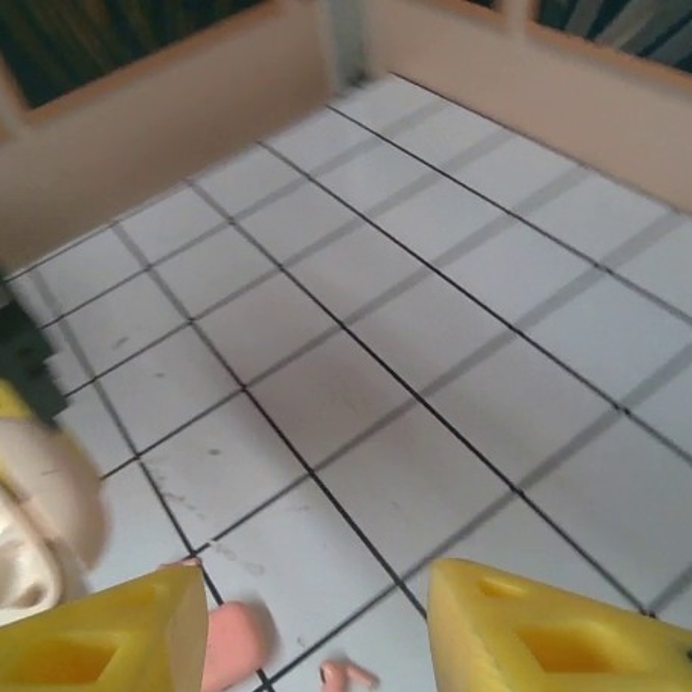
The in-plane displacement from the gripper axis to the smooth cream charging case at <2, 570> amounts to 7.6 centimeters left and 3.8 centimeters down.
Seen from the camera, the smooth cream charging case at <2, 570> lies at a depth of 14.8 centimeters.
